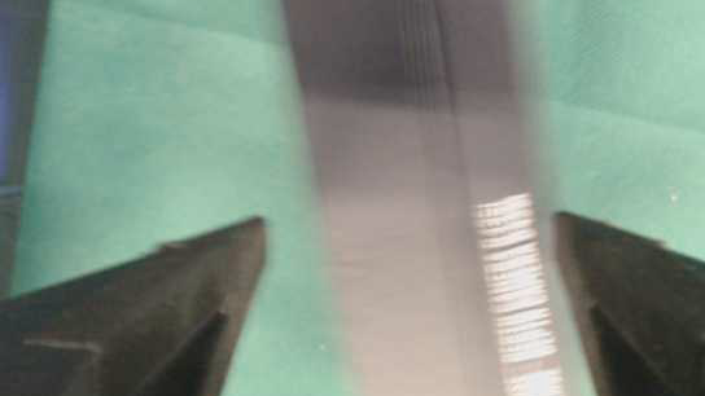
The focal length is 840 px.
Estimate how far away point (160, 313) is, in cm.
10.6
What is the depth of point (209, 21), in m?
0.264
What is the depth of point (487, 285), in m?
0.183
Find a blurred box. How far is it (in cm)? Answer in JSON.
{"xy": [415, 240], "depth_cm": 18.2}
